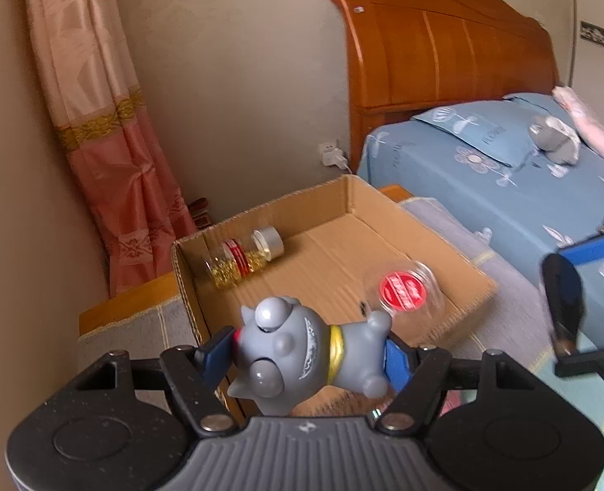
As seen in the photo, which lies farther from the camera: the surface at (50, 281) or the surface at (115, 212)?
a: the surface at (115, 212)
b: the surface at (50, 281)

a

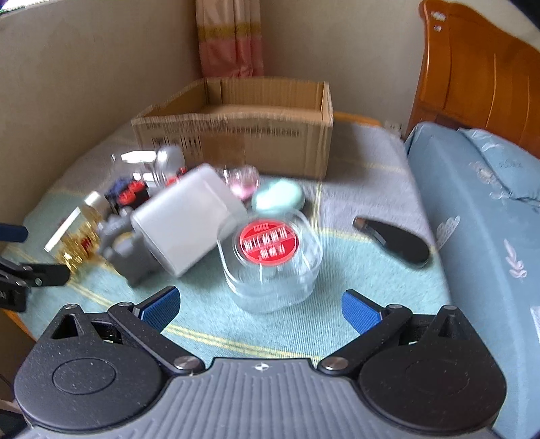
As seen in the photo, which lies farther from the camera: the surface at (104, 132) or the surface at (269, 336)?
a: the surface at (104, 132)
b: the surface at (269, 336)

a

